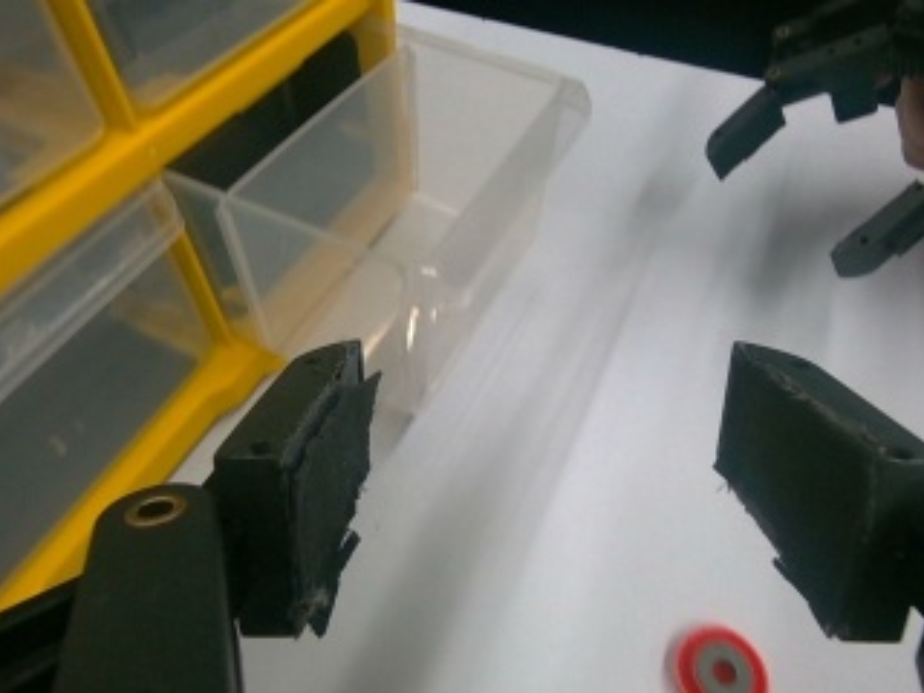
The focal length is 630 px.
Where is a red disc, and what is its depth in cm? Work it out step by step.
Pixel: (717, 665)
Opposite edges: (677, 659), (760, 659)
Apparent size = 760 - 677 = 83 px
Real size ≈ 2.7 cm
Depth = focal length × real size / apparent size = 630 × 2.7 / 83 = 20.5 cm
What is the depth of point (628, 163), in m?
0.377
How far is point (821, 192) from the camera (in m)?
0.366
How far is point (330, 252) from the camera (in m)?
0.188
